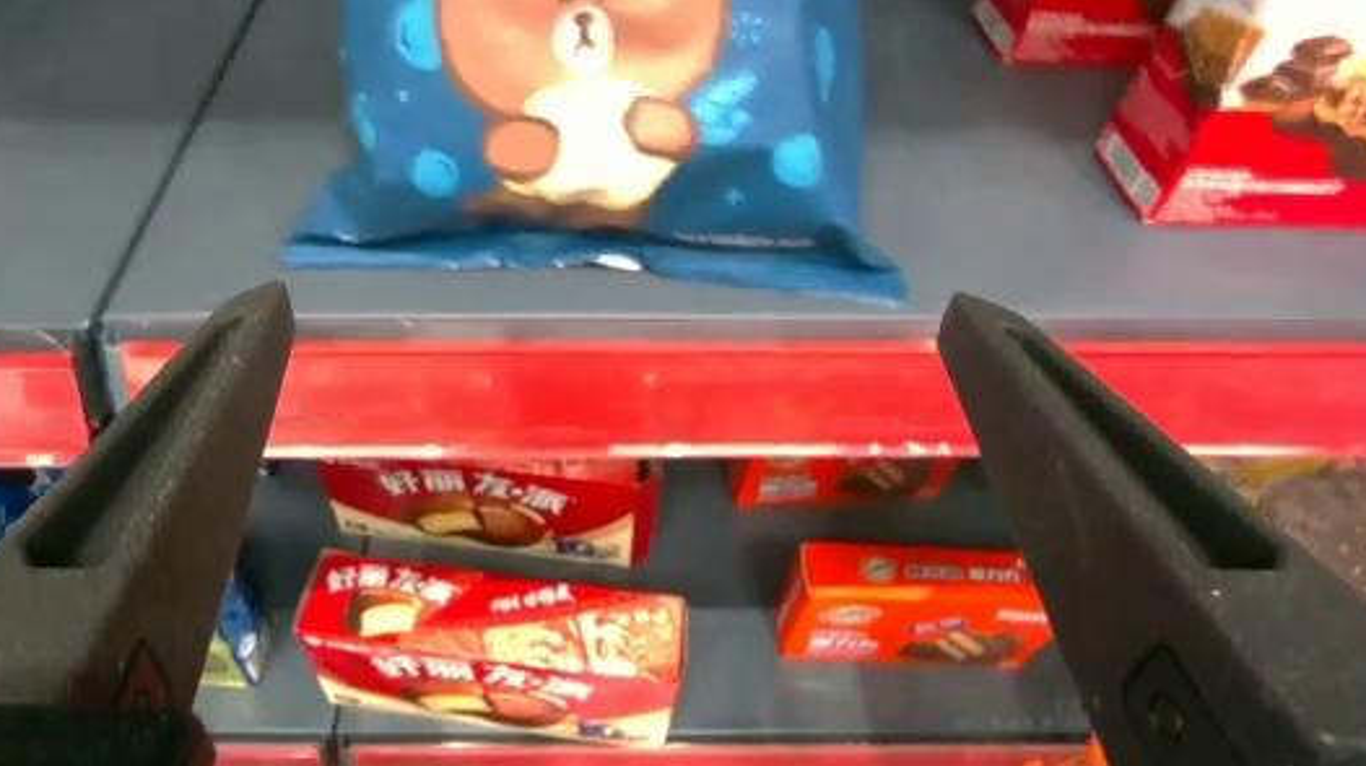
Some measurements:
Guess the length of the red box @ column 546, row 655. [cm]
22.1
